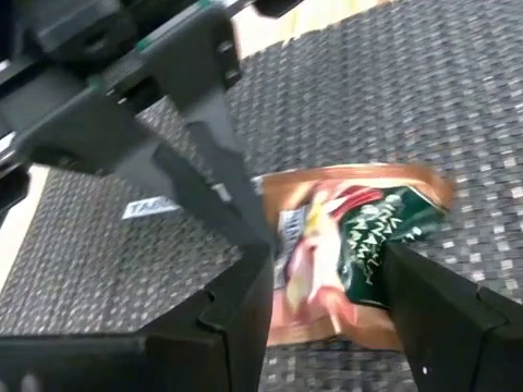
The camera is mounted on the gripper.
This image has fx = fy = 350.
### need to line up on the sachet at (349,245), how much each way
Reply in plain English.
Go 0.005 m to the right and 0.001 m up.

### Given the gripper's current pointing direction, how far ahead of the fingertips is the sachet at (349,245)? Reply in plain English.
Around 0.005 m to go.

